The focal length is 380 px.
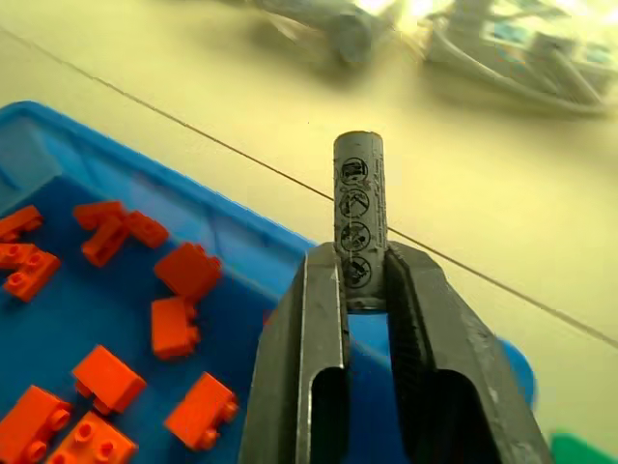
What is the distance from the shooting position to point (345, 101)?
340 millimetres

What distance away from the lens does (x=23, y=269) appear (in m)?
0.227

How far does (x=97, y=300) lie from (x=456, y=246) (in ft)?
0.732

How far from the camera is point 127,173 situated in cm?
22.5

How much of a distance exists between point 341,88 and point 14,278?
29.0 centimetres

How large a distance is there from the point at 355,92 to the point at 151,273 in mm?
238

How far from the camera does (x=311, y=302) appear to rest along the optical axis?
0.069 metres

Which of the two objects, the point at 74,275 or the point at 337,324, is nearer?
the point at 337,324

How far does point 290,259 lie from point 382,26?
0.273 metres

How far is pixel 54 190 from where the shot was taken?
0.888 ft

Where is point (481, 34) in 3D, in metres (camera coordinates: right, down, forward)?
(0.151, -0.167, 0.320)

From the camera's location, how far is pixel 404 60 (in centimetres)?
37.4

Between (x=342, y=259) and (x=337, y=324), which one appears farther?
(x=342, y=259)

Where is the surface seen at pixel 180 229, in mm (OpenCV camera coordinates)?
(-77, -1, 236)

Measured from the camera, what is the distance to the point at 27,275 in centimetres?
22.3

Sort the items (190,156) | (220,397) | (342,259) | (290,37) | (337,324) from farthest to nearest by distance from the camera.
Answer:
(290,37) → (190,156) → (220,397) → (342,259) → (337,324)

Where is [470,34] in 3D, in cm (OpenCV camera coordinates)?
(14.2, -16.8, 32.2)

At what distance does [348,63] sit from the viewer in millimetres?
373

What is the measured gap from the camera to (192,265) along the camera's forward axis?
223 mm

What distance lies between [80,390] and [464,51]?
374 millimetres

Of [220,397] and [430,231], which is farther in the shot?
[430,231]

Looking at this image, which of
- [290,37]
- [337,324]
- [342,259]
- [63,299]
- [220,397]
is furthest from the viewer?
[290,37]

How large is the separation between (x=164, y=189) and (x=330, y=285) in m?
0.166
